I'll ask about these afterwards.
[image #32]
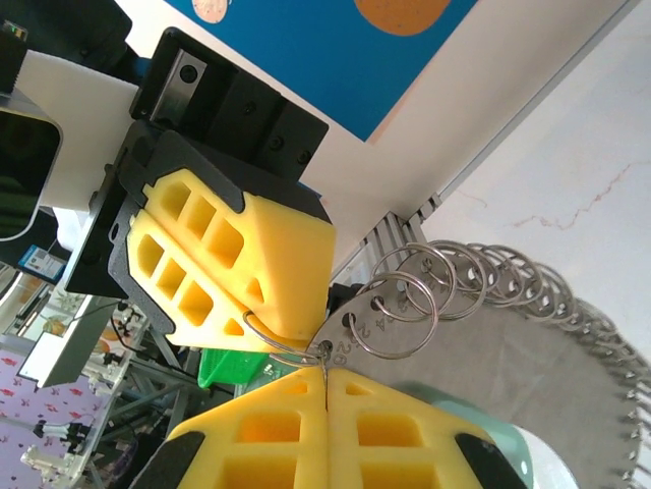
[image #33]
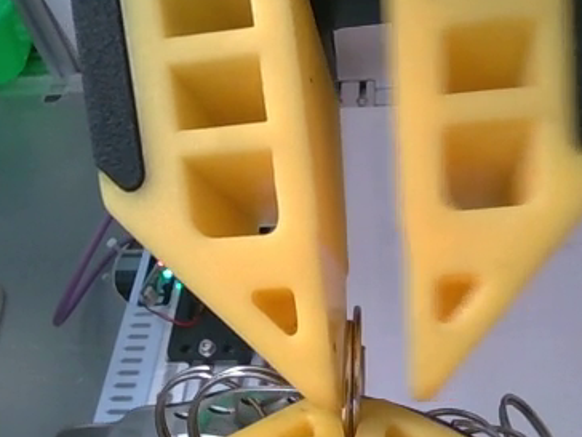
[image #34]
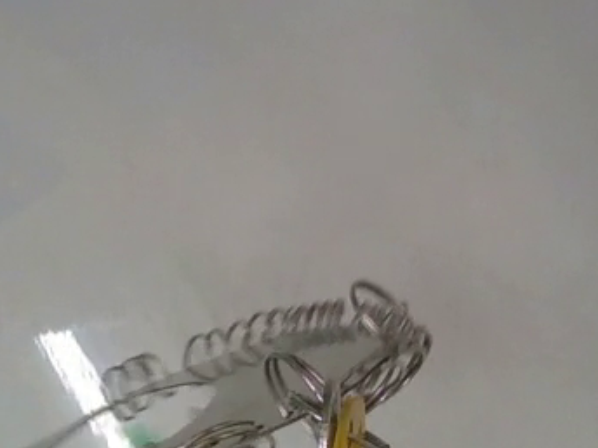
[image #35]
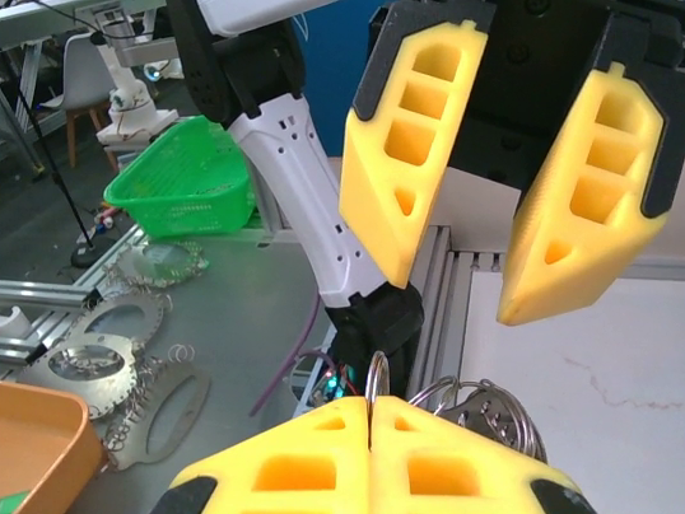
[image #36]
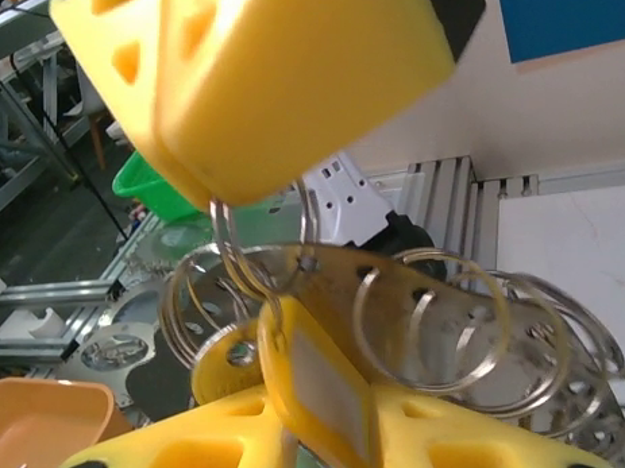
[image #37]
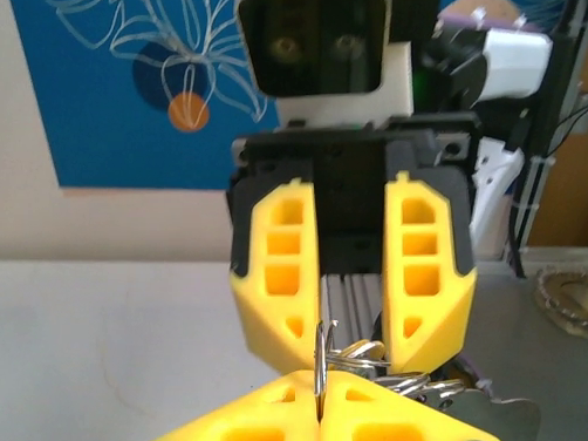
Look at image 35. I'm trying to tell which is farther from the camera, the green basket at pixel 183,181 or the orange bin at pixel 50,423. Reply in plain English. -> It would be the green basket.
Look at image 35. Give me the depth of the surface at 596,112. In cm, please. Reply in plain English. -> Roughly 11.0 centimetres from the viewpoint.
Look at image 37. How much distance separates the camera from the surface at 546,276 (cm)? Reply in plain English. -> That's 76.4 centimetres.
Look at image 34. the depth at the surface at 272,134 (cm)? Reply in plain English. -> Roughly 34.7 centimetres from the viewpoint.
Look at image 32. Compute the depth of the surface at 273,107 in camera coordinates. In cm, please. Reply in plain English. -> 15.1 centimetres or so.
